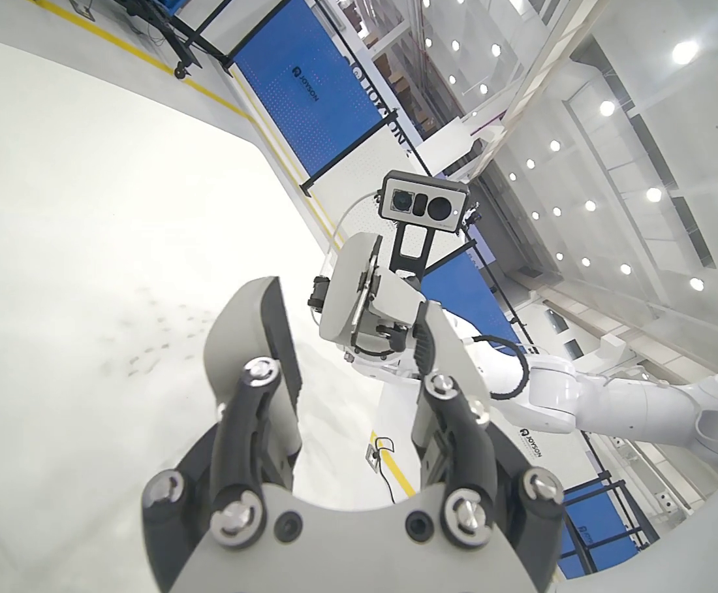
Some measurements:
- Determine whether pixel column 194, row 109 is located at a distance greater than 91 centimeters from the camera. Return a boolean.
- True
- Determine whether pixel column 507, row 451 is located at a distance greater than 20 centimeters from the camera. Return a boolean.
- False
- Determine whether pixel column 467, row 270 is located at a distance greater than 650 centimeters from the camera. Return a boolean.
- False
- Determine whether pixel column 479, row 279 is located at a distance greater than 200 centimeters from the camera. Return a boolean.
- True
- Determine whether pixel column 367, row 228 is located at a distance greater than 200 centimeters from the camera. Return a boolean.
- True
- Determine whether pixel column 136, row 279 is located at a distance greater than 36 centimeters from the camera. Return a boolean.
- False
